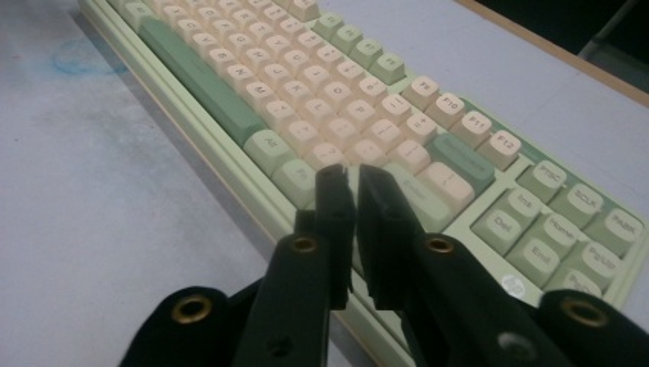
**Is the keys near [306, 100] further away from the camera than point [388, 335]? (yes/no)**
Yes

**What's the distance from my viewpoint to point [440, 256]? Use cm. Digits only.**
6.9

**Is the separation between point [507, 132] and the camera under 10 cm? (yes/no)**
No

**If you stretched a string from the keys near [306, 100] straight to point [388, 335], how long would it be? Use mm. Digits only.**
126

